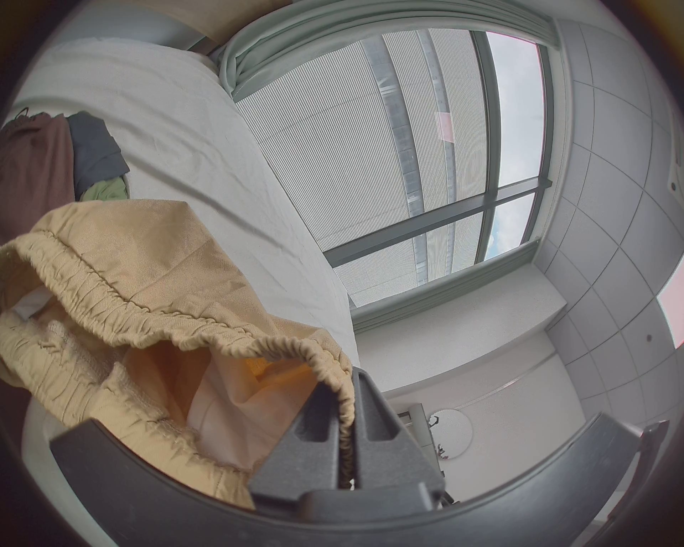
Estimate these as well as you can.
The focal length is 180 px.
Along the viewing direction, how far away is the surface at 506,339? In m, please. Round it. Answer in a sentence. Along the camera's viewing axis, the surface at 506,339 is 1.56 m out.
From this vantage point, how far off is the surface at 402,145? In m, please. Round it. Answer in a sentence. The distance from the camera to the surface at 402,145 is 1.02 m.
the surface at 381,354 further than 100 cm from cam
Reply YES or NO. YES
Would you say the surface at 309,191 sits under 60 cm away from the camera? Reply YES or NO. NO
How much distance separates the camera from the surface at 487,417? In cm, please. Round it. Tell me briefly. The surface at 487,417 sits 160 cm from the camera.
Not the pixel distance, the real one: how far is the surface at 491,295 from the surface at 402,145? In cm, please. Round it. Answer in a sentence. The segment joining the surface at 491,295 and the surface at 402,145 has a length of 204 cm.
